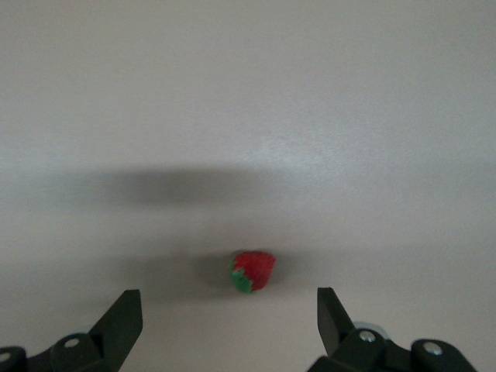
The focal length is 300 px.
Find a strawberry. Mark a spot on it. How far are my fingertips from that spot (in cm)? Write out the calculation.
Where the fingertips would meet: pixel (230, 296), depth ~ 16.4 cm
Strawberry: pixel (253, 271), depth ~ 21.8 cm
Ahead = object depth - fingertip depth = 21.8 - 16.4 = 5.4 cm
Right of the fingertips ~ 1.4 cm
Down from the fingertips ~ 0.2 cm
Distance = sqrt(ahead**2 + right**2 + down**2) = sqrt(5.4**2 + 1.4**2 + 0.2**2) = 5.6 cm
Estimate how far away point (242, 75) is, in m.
0.230
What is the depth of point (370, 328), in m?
0.241
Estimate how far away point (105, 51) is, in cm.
22.6
